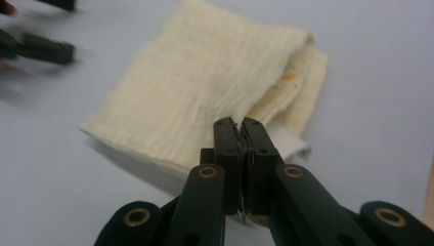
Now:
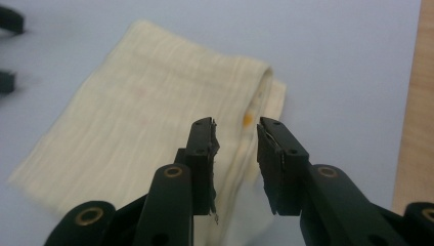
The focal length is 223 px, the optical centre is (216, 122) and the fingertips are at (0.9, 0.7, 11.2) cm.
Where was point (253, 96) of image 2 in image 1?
[295, 60]
